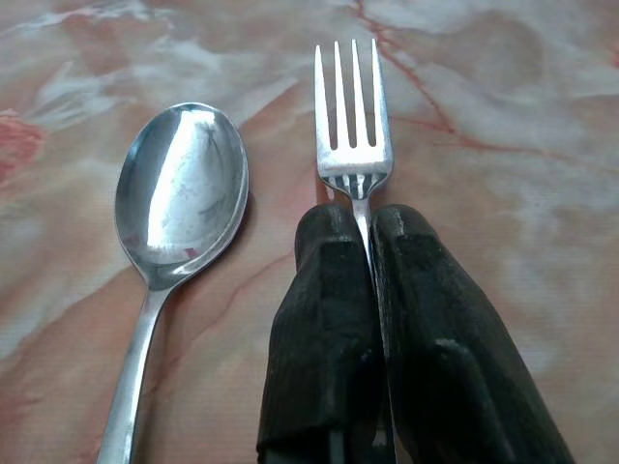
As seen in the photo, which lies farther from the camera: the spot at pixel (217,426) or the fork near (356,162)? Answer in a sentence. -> For the spot at pixel (217,426) versus the fork near (356,162), the deeper object is the fork near (356,162).
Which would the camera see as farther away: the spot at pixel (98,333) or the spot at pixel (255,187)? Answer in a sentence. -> Between the spot at pixel (98,333) and the spot at pixel (255,187), the greater distance from the camera belongs to the spot at pixel (255,187).
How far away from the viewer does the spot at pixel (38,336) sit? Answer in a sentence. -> The range from the camera to the spot at pixel (38,336) is 4.3 inches.
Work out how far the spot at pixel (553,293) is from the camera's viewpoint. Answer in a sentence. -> The picture puts the spot at pixel (553,293) at a depth of 4.5 inches.
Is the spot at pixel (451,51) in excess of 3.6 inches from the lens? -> yes
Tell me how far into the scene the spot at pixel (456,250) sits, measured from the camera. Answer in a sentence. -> The spot at pixel (456,250) lies at roughly 4.8 inches from the camera.
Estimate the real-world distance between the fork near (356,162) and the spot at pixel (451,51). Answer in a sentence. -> The distance from the fork near (356,162) to the spot at pixel (451,51) is 3.7 inches.
